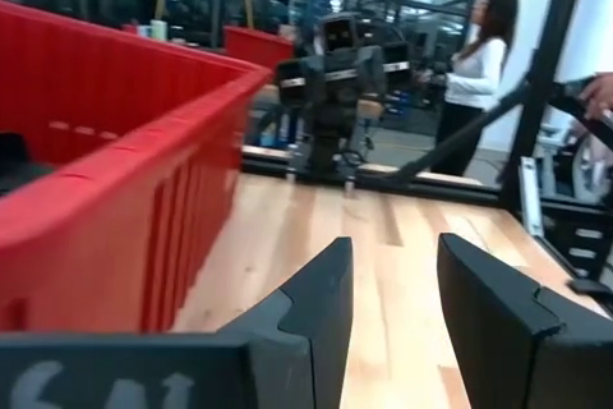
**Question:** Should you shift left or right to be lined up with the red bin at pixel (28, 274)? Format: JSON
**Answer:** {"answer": "left"}

